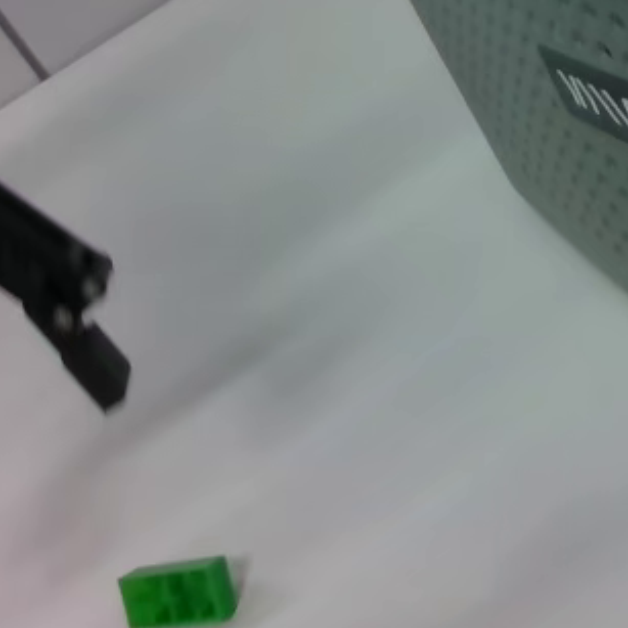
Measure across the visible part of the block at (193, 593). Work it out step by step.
Real size ≈ 3.4 cm
Edge pixels: (122, 604), (242, 586)
Size in the image = √((242 - 122)² + (604 - 586)²) = 121 px
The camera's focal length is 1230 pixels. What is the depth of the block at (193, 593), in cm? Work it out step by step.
Depth = focal length · real size / size in the image = 1230 · 3.4 / 121 = 34.6 cm
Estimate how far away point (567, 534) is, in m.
0.33
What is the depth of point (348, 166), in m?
0.52
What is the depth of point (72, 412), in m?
0.46
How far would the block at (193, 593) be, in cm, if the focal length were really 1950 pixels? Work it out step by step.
Depth = focal length · real size / size in the image = 1950 · 3.4 / 121 = 54.8 cm
